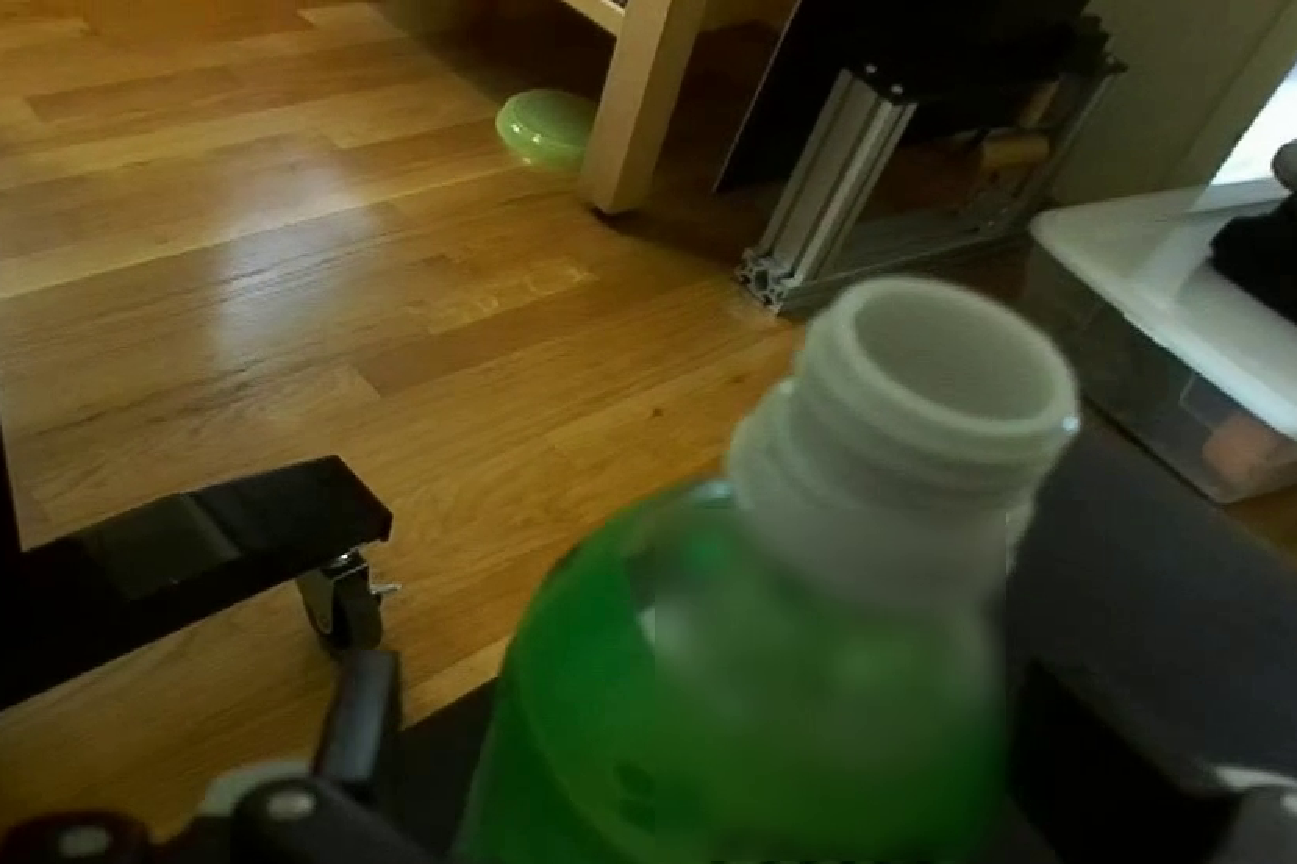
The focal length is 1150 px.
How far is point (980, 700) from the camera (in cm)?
13.4
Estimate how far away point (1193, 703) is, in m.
0.384
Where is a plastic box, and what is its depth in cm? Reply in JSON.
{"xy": [1254, 408], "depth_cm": 120.2}
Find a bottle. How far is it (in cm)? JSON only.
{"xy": [739, 778], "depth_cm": 12.8}
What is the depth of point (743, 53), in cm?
184.0
